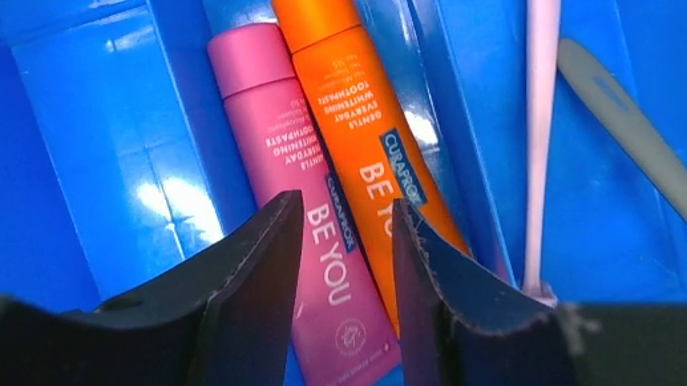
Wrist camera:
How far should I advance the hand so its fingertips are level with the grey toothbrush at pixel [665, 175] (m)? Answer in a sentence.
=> The approach depth from the fingertips to the grey toothbrush at pixel [665, 175] is about 0.026m.
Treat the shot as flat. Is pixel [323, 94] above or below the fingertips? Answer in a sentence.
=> Pixel [323, 94] appears above the fingertips in the shot.
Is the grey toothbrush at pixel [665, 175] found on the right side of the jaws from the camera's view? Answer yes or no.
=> Yes
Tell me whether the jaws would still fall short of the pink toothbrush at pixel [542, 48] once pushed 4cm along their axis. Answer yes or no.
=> Yes
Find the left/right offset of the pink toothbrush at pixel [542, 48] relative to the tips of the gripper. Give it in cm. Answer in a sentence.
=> The side offset from the fingertips to the pink toothbrush at pixel [542, 48] works out to 7.5cm to the right.
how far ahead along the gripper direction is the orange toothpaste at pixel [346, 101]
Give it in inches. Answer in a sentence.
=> The fingertips would draw even with the orange toothpaste at pixel [346, 101] after a forward move of 2.1in.
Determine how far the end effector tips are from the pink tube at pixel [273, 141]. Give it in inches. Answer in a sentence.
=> From the end effector fingertips to the pink tube at pixel [273, 141] it is 2.0in.
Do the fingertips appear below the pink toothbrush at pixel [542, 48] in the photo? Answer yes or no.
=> Yes.
